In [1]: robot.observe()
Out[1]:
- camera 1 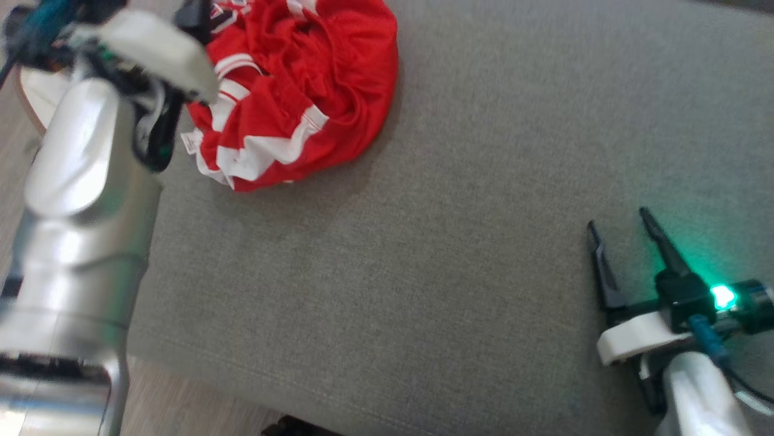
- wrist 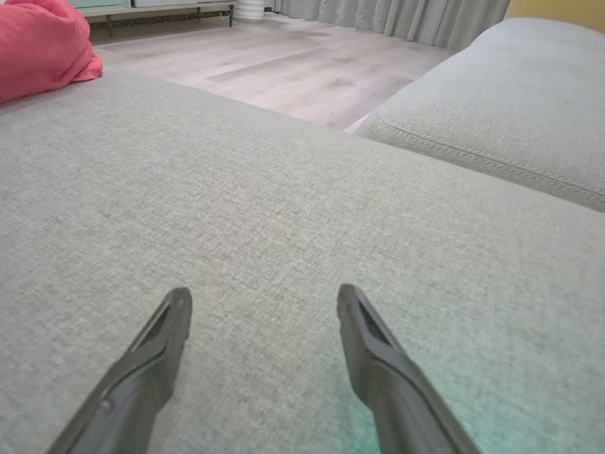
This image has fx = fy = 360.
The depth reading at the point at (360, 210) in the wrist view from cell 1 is 18 centimeters.
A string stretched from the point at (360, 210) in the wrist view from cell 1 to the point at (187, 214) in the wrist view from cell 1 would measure 8 centimeters.
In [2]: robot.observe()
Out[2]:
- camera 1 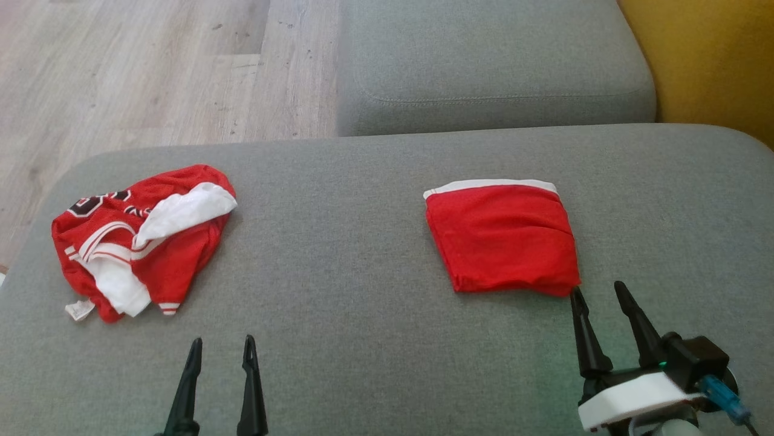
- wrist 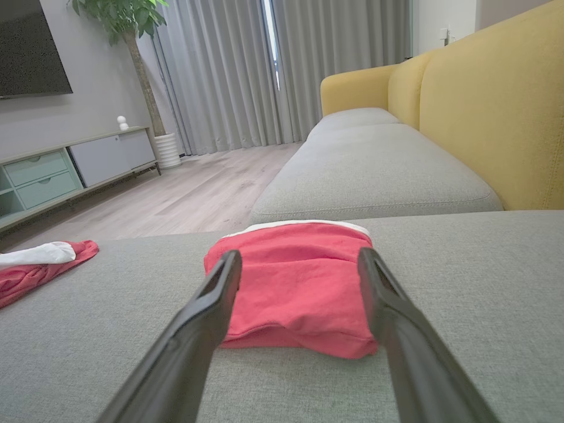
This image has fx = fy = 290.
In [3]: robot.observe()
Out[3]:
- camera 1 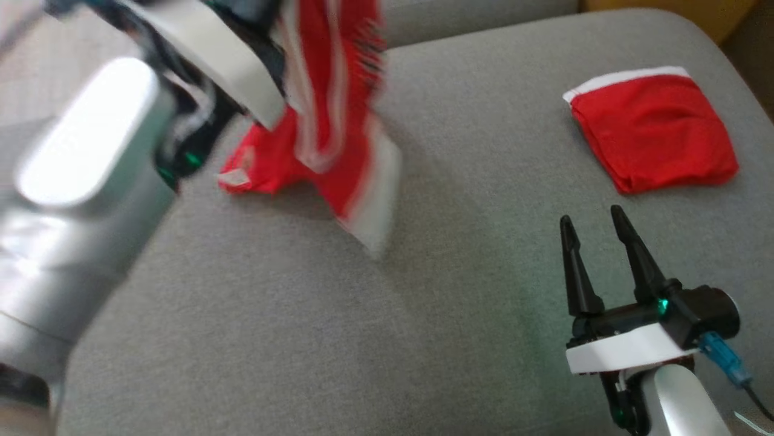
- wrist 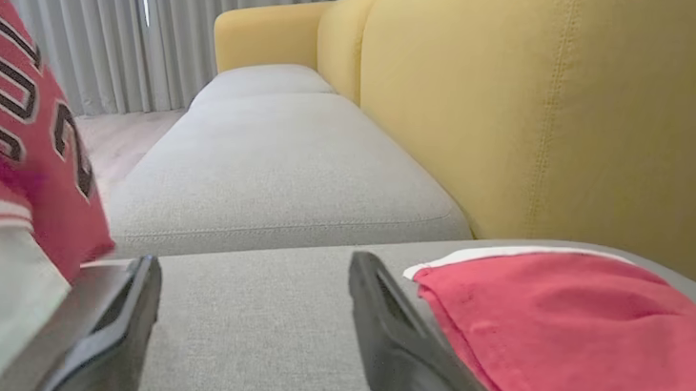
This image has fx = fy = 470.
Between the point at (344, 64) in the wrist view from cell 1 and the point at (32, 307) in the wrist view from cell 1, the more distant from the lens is the point at (344, 64) in the wrist view from cell 1.
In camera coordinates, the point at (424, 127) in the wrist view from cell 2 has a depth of 135 centimeters.
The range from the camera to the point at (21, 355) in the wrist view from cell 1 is 9 centimeters.
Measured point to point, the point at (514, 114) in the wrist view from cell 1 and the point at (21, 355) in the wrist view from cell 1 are 52 centimeters apart.
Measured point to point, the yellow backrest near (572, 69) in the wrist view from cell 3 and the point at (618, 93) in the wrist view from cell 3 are 5 centimeters apart.
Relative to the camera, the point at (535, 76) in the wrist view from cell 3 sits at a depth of 60 centimeters.
